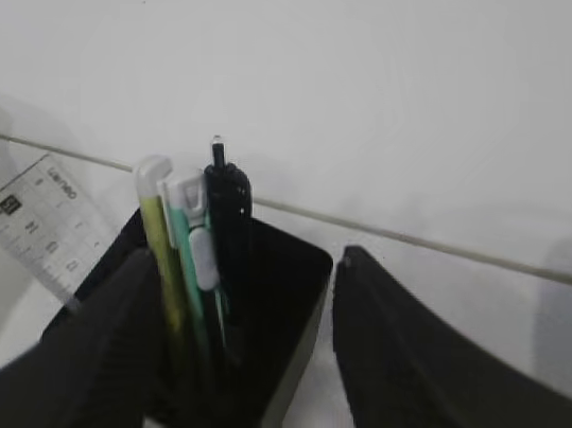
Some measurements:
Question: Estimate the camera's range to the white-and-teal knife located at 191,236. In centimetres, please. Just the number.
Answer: 18.6

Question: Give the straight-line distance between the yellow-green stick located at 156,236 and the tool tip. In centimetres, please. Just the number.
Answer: 7.8

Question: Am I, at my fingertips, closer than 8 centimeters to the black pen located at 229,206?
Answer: yes

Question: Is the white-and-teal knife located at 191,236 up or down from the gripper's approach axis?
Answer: down

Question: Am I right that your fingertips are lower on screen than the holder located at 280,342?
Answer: no

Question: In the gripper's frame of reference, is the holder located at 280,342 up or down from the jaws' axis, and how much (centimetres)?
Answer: 6.4 down

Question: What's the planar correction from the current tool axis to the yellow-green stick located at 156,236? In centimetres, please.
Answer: 3.1 left, 3.4 down

